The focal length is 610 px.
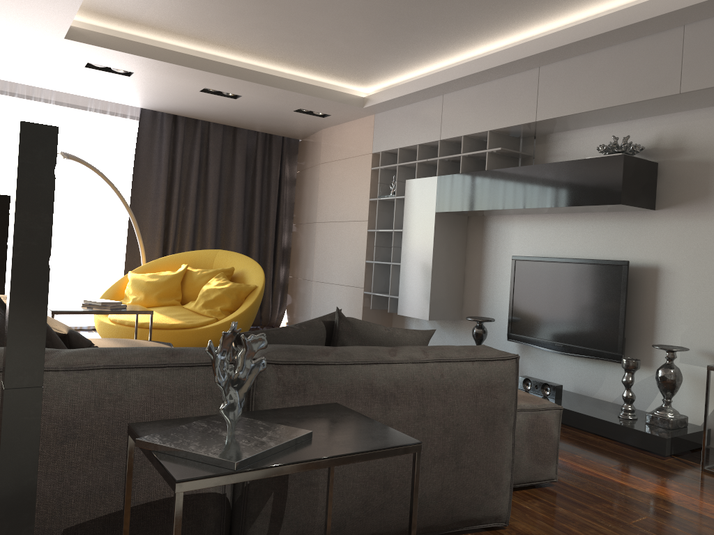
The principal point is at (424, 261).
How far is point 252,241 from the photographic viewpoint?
7.83 meters

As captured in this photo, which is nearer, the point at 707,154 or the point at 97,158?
the point at 707,154

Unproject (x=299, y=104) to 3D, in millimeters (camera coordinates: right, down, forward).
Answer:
(-1247, -1565, 6126)

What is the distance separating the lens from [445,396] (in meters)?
2.22

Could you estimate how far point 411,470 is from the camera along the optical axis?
213cm

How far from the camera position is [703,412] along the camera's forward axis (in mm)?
3782

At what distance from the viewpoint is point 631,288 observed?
4231mm

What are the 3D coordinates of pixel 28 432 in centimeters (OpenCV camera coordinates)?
(-87, 38, 135)

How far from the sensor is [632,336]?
421 cm

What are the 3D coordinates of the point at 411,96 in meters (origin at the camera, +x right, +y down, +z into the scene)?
(-0.12, -1.49, 5.55)

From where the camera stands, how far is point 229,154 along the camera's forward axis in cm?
762

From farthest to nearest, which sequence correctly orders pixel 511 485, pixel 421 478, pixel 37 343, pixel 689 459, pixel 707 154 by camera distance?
1. pixel 707 154
2. pixel 689 459
3. pixel 511 485
4. pixel 421 478
5. pixel 37 343

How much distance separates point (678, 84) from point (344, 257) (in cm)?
400

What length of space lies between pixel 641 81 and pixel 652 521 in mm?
2564

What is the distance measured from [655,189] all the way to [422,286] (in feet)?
7.29

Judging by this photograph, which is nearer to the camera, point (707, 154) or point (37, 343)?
point (37, 343)

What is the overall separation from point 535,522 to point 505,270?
2937mm

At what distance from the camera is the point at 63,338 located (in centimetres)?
276

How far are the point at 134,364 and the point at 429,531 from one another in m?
1.19

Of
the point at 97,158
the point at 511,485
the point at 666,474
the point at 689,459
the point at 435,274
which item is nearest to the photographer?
the point at 511,485

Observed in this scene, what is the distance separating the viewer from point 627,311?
13.9 feet

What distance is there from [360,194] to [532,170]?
2461 mm

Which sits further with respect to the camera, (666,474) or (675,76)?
(675,76)
